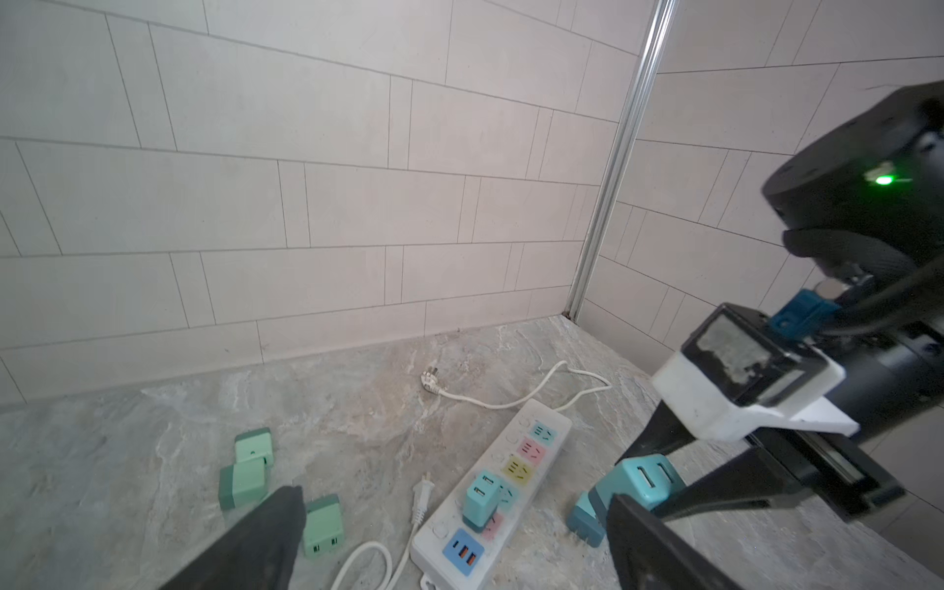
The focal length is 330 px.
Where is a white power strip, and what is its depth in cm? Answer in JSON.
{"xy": [519, 457], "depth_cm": 44.3}
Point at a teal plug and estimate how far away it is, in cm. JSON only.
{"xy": [483, 494], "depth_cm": 34.8}
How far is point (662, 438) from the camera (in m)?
0.227
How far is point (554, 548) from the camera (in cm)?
37.8
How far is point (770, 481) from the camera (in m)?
0.173
